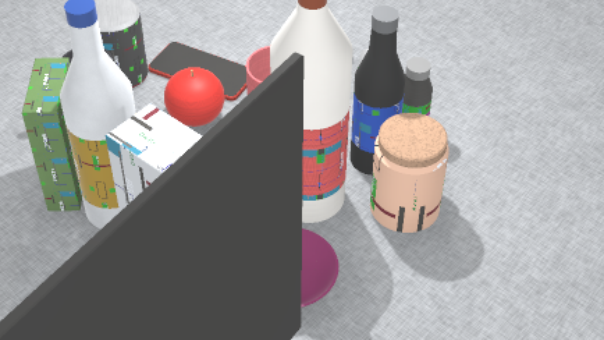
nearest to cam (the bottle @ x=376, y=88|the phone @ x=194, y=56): the bottle
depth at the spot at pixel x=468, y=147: 125 cm
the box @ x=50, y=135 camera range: 107 cm
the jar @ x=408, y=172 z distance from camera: 107 cm
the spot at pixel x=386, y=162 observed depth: 108 cm
